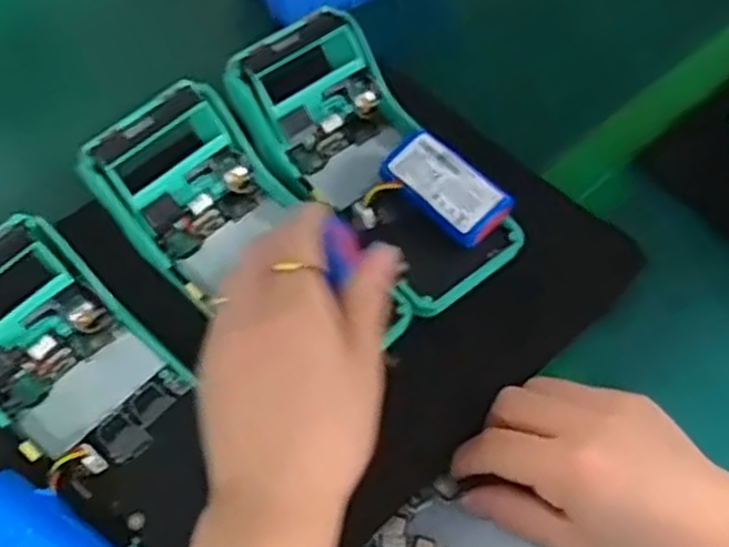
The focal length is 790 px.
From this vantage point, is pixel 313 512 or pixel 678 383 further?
pixel 678 383

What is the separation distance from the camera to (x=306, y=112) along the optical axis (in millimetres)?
432

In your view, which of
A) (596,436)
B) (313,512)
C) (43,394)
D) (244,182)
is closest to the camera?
(313,512)

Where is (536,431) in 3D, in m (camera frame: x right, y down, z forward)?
(0.078, 0.071, 0.351)

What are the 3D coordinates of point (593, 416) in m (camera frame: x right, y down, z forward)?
(0.104, 0.065, 0.353)

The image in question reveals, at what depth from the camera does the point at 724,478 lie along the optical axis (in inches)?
13.72

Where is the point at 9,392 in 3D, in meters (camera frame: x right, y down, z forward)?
(-0.170, 0.058, 0.385)

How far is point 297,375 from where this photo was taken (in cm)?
31.4

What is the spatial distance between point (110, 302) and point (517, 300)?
0.699ft

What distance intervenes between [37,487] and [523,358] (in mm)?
255

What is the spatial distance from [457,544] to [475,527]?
1.2cm

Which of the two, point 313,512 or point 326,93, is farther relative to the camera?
point 326,93

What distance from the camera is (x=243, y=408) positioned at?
312 mm

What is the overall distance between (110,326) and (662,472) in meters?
0.275

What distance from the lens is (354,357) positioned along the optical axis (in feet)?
1.064

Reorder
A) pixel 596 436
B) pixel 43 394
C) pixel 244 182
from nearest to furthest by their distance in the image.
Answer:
pixel 596 436
pixel 43 394
pixel 244 182

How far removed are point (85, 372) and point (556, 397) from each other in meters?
0.229

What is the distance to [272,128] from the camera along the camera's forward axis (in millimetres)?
429

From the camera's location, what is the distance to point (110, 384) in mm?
389

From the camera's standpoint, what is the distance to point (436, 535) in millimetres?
375

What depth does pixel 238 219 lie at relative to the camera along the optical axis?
17.21 inches

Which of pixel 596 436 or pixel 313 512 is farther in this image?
pixel 596 436

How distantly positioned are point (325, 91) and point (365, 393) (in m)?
0.191
